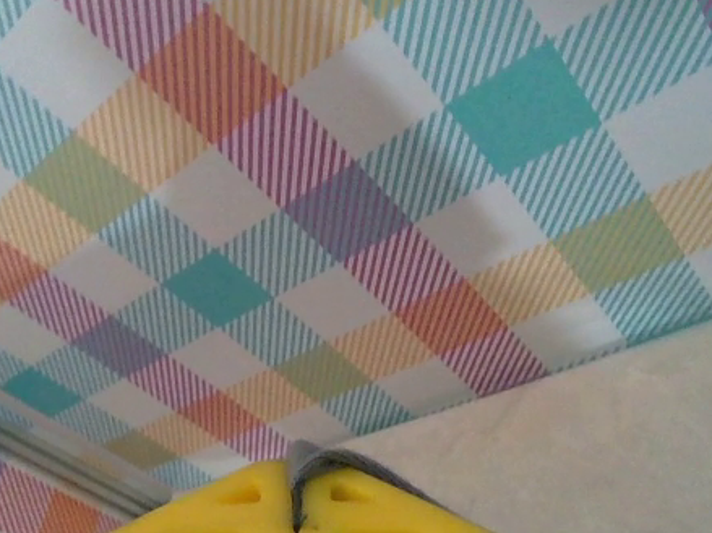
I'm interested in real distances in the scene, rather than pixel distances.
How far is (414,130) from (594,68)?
0.453 ft

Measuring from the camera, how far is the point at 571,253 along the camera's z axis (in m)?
0.615

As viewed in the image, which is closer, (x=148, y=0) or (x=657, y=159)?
(x=148, y=0)

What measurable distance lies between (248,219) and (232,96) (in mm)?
130

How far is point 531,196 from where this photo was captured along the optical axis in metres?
0.570

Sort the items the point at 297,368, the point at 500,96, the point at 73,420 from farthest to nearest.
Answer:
the point at 73,420
the point at 297,368
the point at 500,96

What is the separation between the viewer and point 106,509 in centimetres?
97.6

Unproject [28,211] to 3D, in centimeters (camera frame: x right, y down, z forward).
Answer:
(-32.3, -5.4, 59.5)

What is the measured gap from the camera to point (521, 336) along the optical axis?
2.290 feet

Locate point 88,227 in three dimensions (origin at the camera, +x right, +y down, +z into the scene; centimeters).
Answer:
(-26.5, -3.9, 60.7)

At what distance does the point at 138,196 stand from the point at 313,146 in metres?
0.176

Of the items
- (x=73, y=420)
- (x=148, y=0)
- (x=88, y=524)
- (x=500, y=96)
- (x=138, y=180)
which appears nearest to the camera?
(x=148, y=0)

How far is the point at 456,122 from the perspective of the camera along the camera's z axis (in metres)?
0.520

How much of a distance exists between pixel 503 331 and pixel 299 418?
0.973 feet

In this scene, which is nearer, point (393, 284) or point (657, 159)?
point (657, 159)

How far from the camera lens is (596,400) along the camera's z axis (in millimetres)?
668

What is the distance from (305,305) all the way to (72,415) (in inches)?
16.63

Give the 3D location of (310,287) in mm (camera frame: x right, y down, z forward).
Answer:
(-48, 22, 659)

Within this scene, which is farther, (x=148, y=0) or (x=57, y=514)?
(x=57, y=514)

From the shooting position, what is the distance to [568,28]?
0.465m

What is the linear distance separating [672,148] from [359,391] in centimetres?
42.9

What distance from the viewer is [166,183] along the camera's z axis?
0.567 metres

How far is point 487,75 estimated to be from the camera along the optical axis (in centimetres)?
49.1
